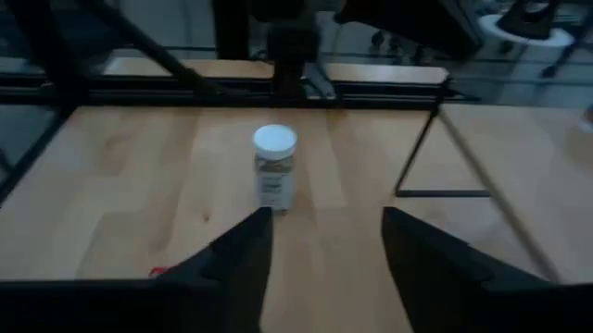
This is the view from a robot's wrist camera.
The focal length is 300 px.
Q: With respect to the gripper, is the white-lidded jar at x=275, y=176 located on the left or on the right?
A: For the white-lidded jar at x=275, y=176, it's left.
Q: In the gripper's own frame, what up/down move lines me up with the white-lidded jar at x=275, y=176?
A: Go 6.8 cm down.
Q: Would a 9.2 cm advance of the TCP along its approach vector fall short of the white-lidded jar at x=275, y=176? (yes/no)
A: Yes.
